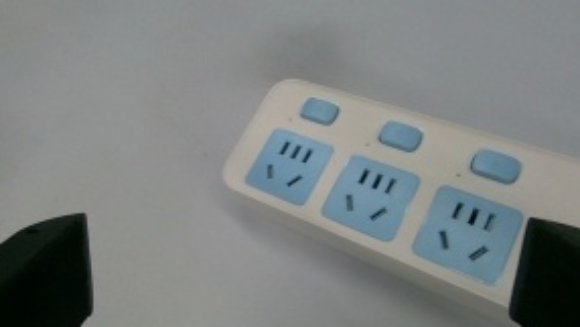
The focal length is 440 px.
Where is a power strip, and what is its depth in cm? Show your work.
Position in the image: (412, 189)
Edges: (405, 277), (449, 125)
Span in pixels = √((449 − 405)² + (277 − 125)²) = 158 px
True span ≈ 7.1 cm
Depth = focal length × true span / span in pixels = 440 × 7.1 / 158 = 19.8 cm
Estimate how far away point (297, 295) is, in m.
0.214
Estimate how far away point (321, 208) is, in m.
0.197
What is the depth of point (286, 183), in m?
0.207
